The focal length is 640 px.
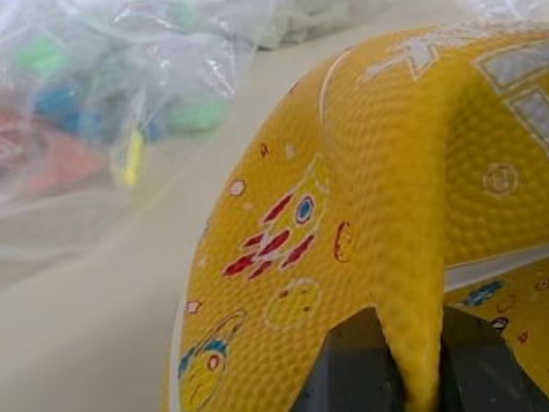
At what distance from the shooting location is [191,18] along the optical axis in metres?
0.461

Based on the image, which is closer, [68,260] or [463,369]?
[463,369]

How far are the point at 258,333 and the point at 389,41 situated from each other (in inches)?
2.31

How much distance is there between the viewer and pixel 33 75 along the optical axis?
403 mm

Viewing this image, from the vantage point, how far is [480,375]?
2.70 inches

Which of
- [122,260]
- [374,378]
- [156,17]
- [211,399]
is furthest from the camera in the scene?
[156,17]

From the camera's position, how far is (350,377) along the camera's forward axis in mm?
70

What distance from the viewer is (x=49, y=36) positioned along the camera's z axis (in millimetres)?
421

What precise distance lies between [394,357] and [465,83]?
0.043 metres

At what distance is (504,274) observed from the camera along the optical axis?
0.347ft

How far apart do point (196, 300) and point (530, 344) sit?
3.00 inches

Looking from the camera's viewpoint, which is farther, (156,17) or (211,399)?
(156,17)

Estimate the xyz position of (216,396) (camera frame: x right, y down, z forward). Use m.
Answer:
(-0.011, 0.035, 0.117)

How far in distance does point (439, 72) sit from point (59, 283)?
253 mm

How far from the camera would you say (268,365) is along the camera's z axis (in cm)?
11.1

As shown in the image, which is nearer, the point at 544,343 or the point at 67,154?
the point at 544,343

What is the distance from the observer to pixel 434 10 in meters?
0.554

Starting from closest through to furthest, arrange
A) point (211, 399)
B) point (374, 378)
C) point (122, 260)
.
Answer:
point (374, 378) < point (211, 399) < point (122, 260)

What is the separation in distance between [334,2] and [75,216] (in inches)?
12.27

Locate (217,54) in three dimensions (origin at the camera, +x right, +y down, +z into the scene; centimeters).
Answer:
(-3.7, -10.1, 44.5)

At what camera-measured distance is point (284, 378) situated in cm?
10.4

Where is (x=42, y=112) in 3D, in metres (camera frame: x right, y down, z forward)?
(-0.131, -0.052, 0.386)

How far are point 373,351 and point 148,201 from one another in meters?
0.287
